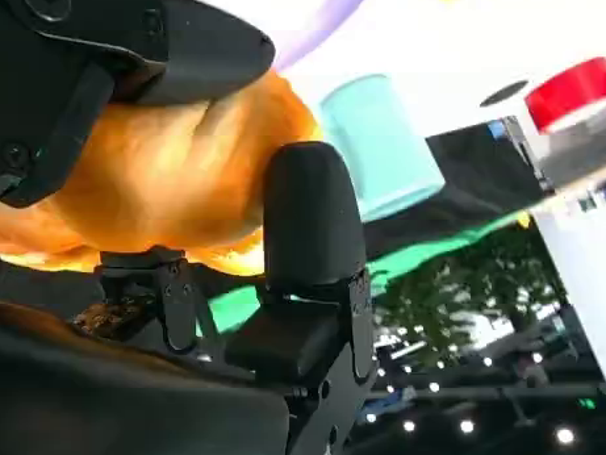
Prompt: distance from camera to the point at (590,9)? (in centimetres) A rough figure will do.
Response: Maybe 45 centimetres.

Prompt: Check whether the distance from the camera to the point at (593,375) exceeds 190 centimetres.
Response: yes

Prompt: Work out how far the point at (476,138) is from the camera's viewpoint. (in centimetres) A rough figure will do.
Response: Its depth is about 99 centimetres.

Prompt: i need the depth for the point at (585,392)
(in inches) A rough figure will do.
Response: It's 172 inches away.

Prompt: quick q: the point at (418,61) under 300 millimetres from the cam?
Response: no

